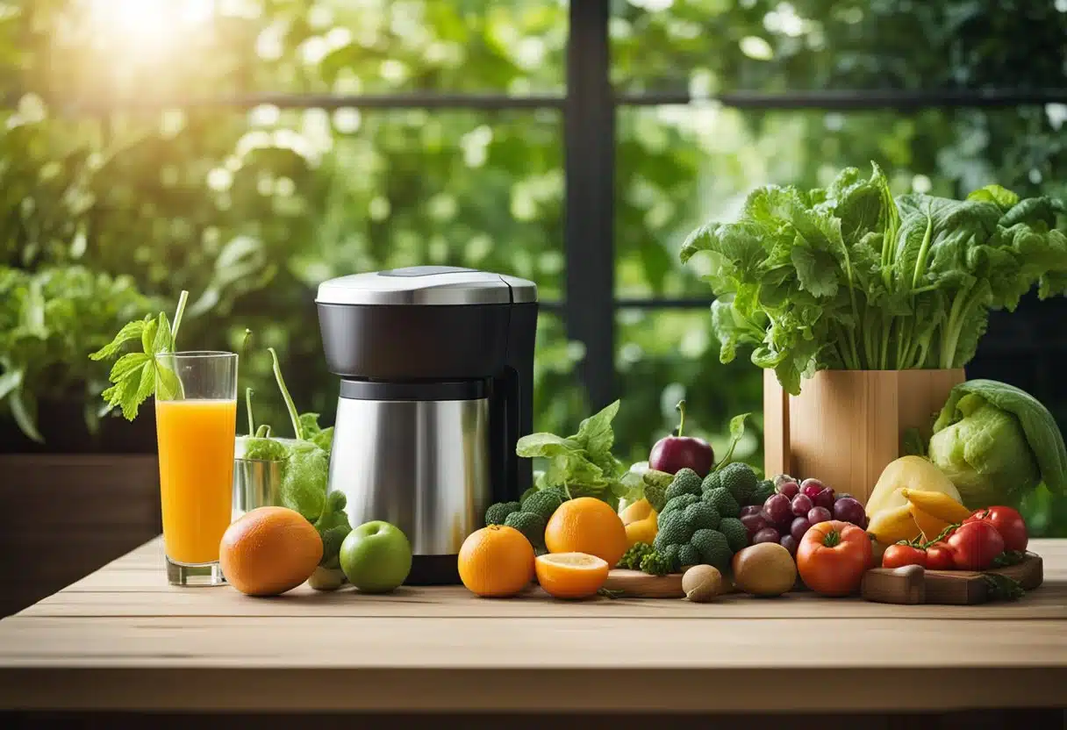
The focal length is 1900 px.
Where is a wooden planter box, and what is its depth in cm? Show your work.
Position in the image: (848, 422)
Edges: (765, 449), (963, 379)
Apparent size = √((963 − 765)² + (449 − 379)²) = 210 px
True size ≈ 15.6 cm
Depth = focal length × true size / apparent size = 1900 × 15.6 / 210 = 141.1 cm
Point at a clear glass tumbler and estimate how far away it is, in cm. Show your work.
Position in the image: (194, 460)
Edges: (194, 583), (198, 351)
Apparent size = √((198 − 194)² + (583 − 351)²) = 232 px
True size ≈ 16.0 cm
Depth = focal length × true size / apparent size = 1900 × 16.0 / 232 = 131.0 cm
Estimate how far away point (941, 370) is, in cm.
141.4
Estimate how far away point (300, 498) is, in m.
1.335
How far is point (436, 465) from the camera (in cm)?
132.7
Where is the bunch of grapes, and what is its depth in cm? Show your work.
Position in the image: (798, 511)
Edges: (741, 522), (857, 501)
Apparent size = √((857 − 741)² + (522 − 501)²) = 118 px
True size ≈ 8.1 cm
Depth = focal length × true size / apparent size = 1900 × 8.1 / 118 = 130.4 cm
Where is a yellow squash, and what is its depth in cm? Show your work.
Position in the image: (907, 480)
Edges: (868, 498), (943, 474)
Apparent size = √((943 − 868)² + (498 − 474)²) = 79 px
True size ≈ 5.7 cm
Depth = focal length × true size / apparent size = 1900 × 5.7 / 79 = 137.1 cm
